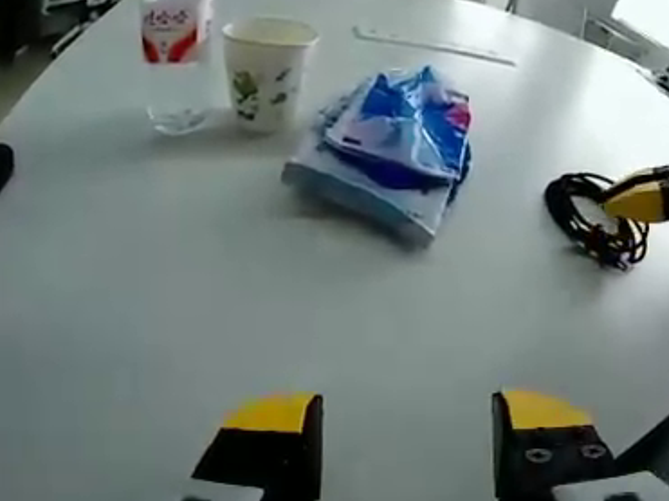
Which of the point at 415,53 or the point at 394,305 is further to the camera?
the point at 415,53

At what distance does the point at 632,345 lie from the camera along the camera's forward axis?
0.197 metres

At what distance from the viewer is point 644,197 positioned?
0.643 feet

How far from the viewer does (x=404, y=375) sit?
0.582 ft

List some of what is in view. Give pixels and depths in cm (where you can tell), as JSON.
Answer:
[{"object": "water bottle", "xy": [177, 22]}, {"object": "white round table", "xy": [181, 323], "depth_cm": 18.0}]

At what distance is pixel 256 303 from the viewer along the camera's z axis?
0.194 m

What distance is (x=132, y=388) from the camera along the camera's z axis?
0.504ft

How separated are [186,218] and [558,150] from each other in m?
0.377

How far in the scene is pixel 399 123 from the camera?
0.245m

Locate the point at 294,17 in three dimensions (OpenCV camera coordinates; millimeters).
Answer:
(-79, -366, 525)

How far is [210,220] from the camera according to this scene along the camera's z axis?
0.226 metres

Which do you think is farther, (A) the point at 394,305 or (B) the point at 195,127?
(B) the point at 195,127

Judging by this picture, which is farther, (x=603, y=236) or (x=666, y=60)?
(x=666, y=60)

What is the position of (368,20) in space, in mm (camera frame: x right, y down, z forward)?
(43, -390, 565)

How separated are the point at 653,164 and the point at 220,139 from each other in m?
0.573

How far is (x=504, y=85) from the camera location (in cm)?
46.5

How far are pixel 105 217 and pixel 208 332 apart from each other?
111 mm

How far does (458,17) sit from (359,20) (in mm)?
347
